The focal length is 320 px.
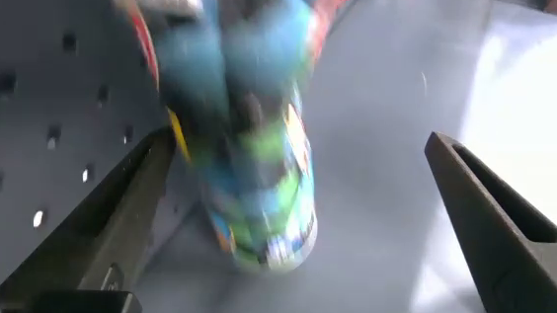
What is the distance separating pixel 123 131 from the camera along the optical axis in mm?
149

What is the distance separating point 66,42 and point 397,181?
21.6 cm

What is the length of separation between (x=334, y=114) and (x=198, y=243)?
0.16 m

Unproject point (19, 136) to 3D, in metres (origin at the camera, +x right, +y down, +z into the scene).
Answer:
(-0.089, -0.007, 0.109)

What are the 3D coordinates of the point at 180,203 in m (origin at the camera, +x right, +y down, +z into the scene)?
(-0.064, 0.031, 0.211)

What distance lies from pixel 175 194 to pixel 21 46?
0.12 m

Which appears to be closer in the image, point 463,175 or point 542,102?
point 463,175

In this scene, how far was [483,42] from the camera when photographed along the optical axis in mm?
360

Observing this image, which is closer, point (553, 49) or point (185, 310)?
point (185, 310)

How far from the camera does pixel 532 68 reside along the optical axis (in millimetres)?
330

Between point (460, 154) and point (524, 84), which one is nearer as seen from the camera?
point (460, 154)

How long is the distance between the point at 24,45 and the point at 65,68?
0.59 inches

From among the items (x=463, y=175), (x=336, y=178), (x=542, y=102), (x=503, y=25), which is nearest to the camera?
(x=463, y=175)

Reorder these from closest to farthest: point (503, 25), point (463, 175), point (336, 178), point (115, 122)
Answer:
point (463, 175) → point (115, 122) → point (336, 178) → point (503, 25)

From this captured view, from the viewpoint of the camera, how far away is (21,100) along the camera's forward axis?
0.11 m

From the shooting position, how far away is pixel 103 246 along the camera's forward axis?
76 millimetres

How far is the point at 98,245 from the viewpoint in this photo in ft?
0.25

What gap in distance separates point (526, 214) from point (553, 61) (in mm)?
351

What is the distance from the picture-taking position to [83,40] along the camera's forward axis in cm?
11.8

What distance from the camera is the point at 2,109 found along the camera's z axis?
0.10 m

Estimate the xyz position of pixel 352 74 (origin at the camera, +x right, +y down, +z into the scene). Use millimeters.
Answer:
(73, -81, 320)

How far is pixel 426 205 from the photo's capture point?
228 mm

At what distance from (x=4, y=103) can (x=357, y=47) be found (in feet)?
1.05
